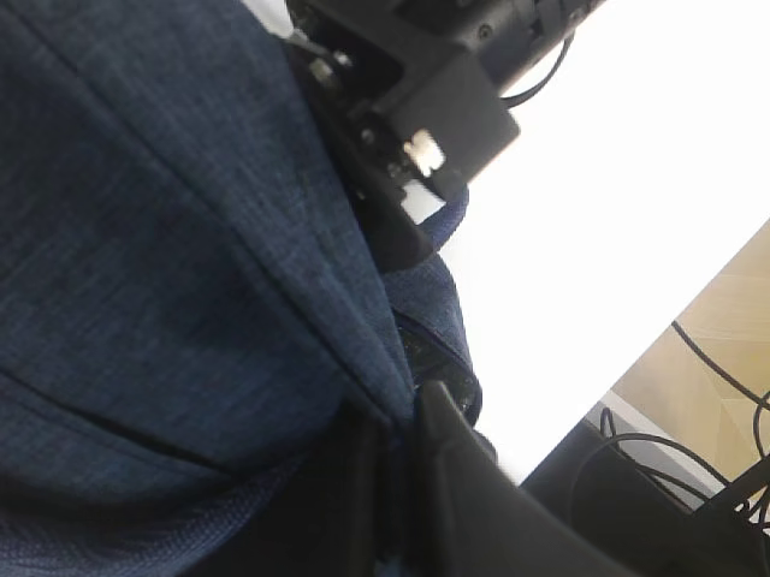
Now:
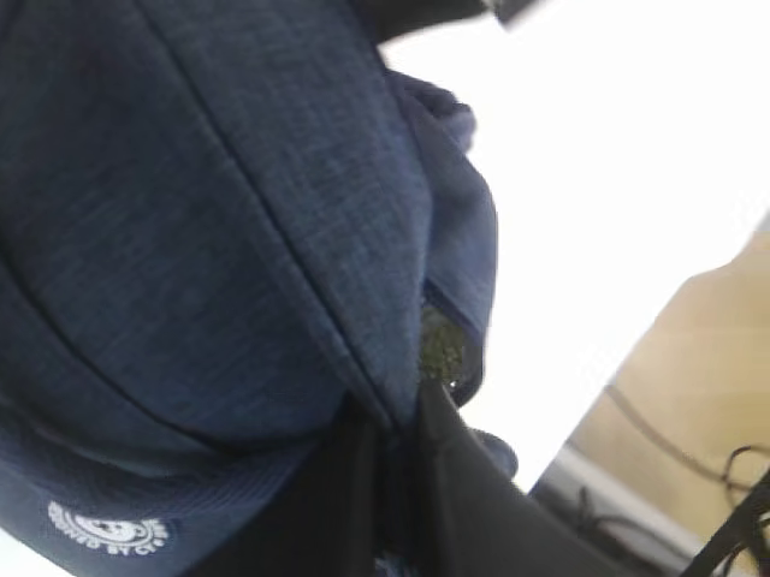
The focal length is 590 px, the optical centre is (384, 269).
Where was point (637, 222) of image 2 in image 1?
[751, 133]
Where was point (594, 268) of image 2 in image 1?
[700, 178]
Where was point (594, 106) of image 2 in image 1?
out of view
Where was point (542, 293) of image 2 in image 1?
[641, 199]
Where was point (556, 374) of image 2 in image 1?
[642, 288]
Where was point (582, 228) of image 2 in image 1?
[695, 132]
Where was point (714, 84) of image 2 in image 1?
out of view
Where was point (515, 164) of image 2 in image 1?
[637, 46]
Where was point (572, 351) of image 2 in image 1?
[661, 265]
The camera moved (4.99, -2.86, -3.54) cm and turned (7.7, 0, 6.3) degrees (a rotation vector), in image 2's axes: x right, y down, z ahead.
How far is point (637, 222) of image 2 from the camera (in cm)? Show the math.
Same point in image 1: (751, 133)
Lens distortion: small
Without the rotation = (751, 133) rotated by (-7.7, 0, -6.3) degrees = (729, 176)
Disparity in x = 729 - 637 = 92 px
Pixels from centre = 729 - 384 = 345 px
Depth = (focal length * move right - pixels from centre * move ahead) / disparity = (590 * 4.99 - 345 * (-3.54)) / 92 = (2944.1 - (-1221.3)) / 92 = 4165.4 / 92 = 45.3 cm
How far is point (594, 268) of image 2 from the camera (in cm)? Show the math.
Same point in image 1: (700, 178)
Lens distortion: small
Without the rotation = (700, 178) rotated by (-7.7, 0, -6.3) degrees = (688, 224)
Disparity in x = 688 - 594 = 94 px
Pixels from centre = 688 - 384 = 304 px
Depth = (focal length * move right - pixels from centre * move ahead) / disparity = (590 * 4.99 - 304 * (-3.54)) / 94 = (2944.1 - (-1076.16)) / 94 = 4020.26 / 94 = 42.8 cm
